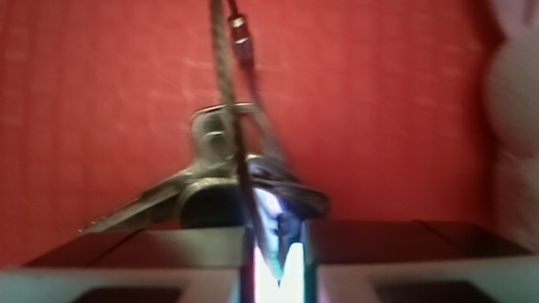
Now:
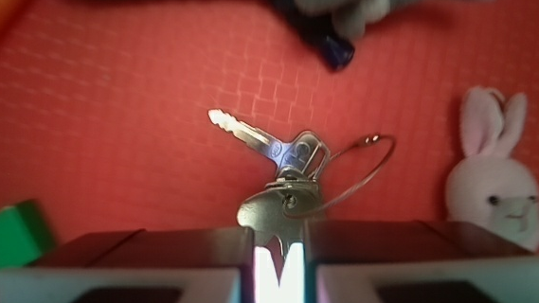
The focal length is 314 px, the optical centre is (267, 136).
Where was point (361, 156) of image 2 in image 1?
[328, 71]
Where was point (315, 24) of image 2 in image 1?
out of view
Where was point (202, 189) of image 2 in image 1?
[56, 176]
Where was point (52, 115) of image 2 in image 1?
out of view
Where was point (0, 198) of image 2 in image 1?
out of view
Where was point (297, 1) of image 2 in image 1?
out of view
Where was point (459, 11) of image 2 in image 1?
out of view
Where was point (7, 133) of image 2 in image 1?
out of view
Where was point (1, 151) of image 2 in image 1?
out of view
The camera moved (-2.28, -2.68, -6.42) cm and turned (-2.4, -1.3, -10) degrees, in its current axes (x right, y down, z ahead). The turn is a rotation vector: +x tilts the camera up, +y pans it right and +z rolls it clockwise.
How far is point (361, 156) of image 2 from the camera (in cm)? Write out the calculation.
Match in image 1: (328, 71)
Lens distortion: small
With the camera's turn undone = (328, 71) rotated by (2.4, 1.3, 10) degrees = (348, 69)
Parallax in y = 69 - 156 = -87 px
Pixels from centre = 69 - 136 = -67 px
Depth = (focal length * move down - pixels from centre * move ahead) / parallax = (314 * (-2.68) - (-67) * (-6.42)) / (-87) = (-841.52 - 430.14) / (-87) = -1271.66 / (-87) = 14.6 cm
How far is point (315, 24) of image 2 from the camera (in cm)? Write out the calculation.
Match in image 1: out of view, so can't triangulate
Depth by eye: about 12.9 cm
